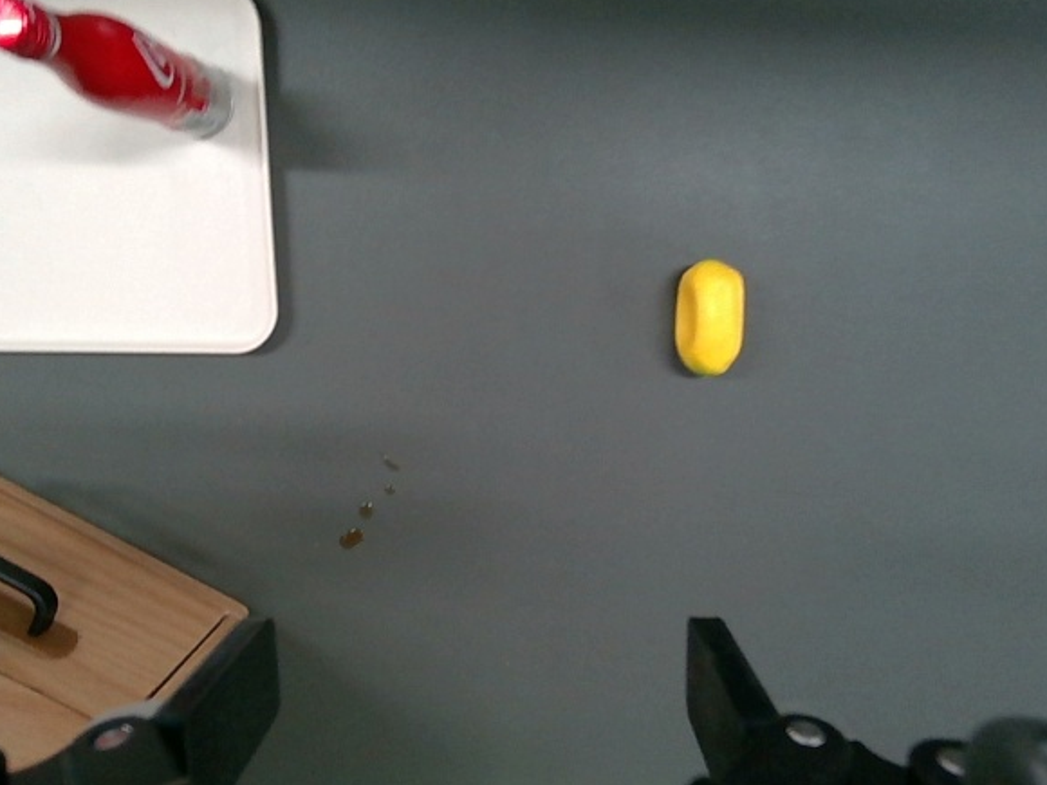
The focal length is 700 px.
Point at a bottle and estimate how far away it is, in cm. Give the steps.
Position in the image: (109, 62)
Edge pixels: (85, 96), (122, 21)
Apparent span = √((122 - 85)² + (96 - 21)²) = 84 px
Actual span ≈ 4.6 cm
Depth = focal length · actual span / apparent span = 700 · 4.6 / 84 = 38.3 cm
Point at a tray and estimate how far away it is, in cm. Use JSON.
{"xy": [98, 230], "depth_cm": 52.6}
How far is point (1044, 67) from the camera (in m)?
0.488
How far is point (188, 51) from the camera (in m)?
0.499
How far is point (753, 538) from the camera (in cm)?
56.3
